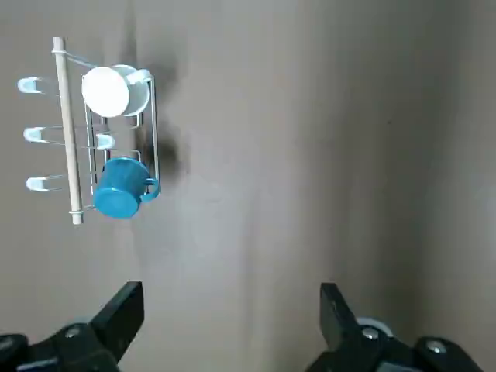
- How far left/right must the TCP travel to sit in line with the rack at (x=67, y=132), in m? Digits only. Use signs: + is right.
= -0.236
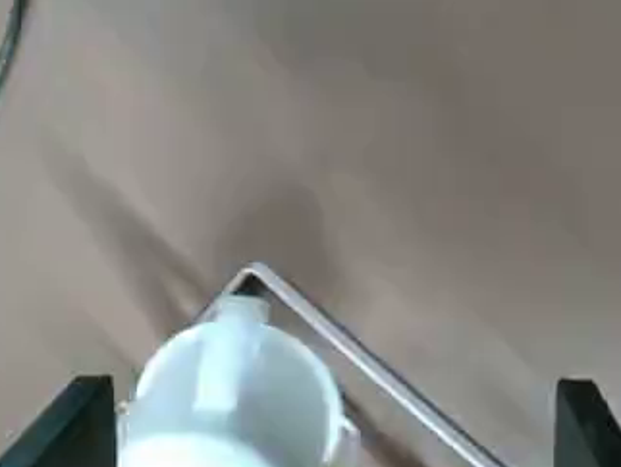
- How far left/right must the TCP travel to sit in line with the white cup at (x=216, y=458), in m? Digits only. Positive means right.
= -0.039
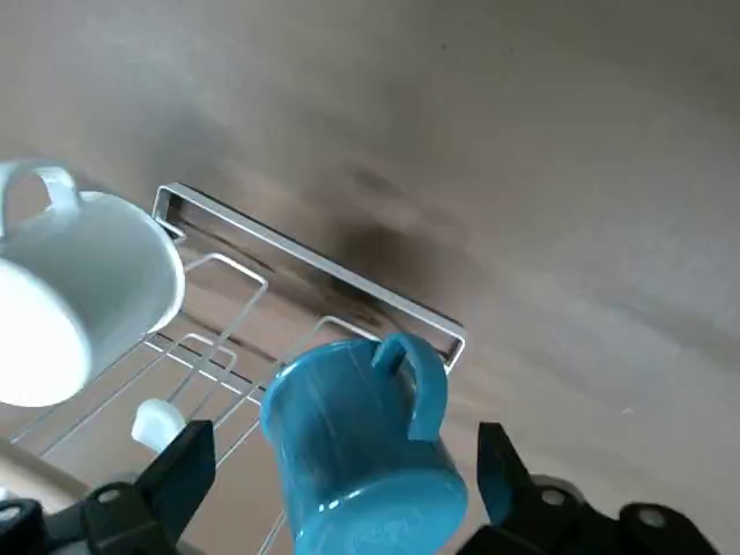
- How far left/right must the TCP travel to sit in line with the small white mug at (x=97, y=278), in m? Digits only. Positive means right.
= -0.098
